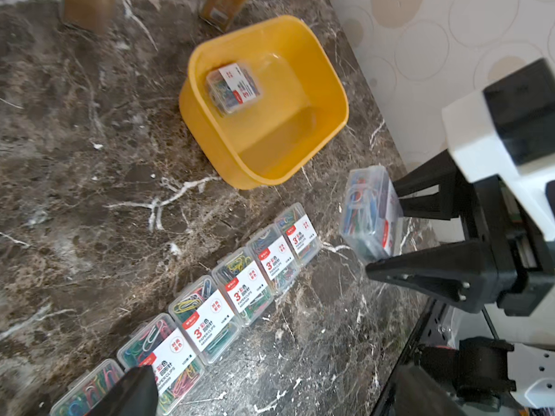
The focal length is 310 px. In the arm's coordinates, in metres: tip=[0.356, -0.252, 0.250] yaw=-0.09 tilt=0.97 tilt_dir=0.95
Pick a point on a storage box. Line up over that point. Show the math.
Storage box: at (266, 155)
Spot straight below the gripper: (116, 339)
Gap right in the picture ≈ 0.158 m
Gap up in the picture ≈ 0.216 m
Picture right, in the arm's axes = (cos(yaw), sin(yaw)) = (cos(-0.09), sin(-0.09)) = (0.996, -0.090)
Picture up, in the arm's axes = (-sin(yaw), cos(yaw)) = (0.090, 0.996)
Move = gap right · picture right + gap up · picture up = 0.158 · (0.996, -0.090) + 0.216 · (0.090, 0.996) = (0.177, 0.201) m
Goal = tip + move = (0.356, -0.252) + (0.177, 0.201) = (0.533, -0.051) m
Length of the move = √(0.177² + 0.201²) = 0.268 m
Lined up to begin with (within 0.02 m)? 0.268 ≥ 0.02, so no
